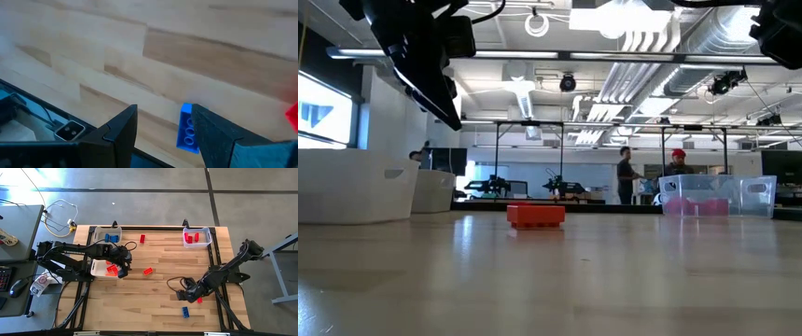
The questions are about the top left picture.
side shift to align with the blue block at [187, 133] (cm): 3.7 to the right
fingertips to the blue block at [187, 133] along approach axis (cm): 7.1
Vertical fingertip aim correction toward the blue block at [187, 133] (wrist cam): down
